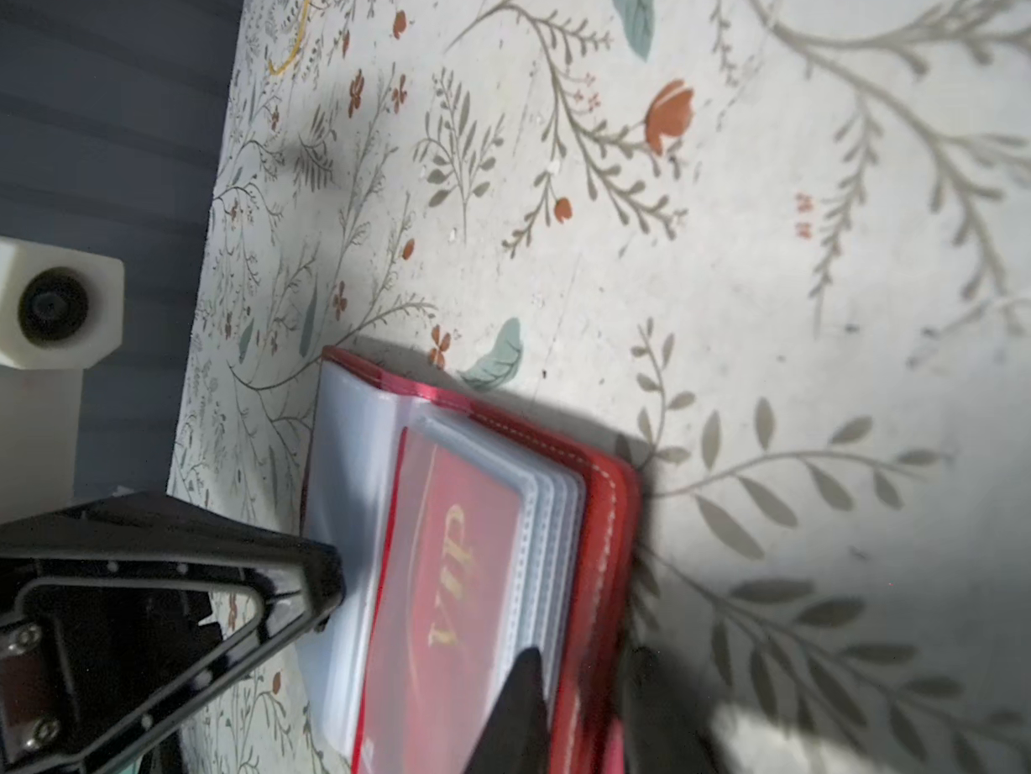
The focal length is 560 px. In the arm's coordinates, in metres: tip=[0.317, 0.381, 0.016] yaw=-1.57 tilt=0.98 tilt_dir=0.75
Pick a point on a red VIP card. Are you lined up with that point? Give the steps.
Red VIP card: at (452, 533)
Spot straight below the gripper: (596, 684)
Offset right in the image ≈ -0.026 m
Offset up in the image ≈ 0.022 m
Image right, in the arm's axes = (cos(yaw), sin(yaw)) = (cos(-1.57), sin(-1.57)) = (0.001, -1.000)
Image up, in the arm's axes = (-sin(yaw), cos(yaw)) = (1.000, 0.001)
Move = offset right × image right + offset up × image up = -0.026 × (0.001, -1.000) + 0.022 × (1.000, 0.001) = (0.022, 0.026) m
Goal = tip + move = (0.317, 0.381) + (0.022, 0.026) = (0.339, 0.407) m
Length of the move = √(0.022² + 0.026²) = 0.034 m
Lined up (within 0.02 m)? 0.034 ≥ 0.02, so no
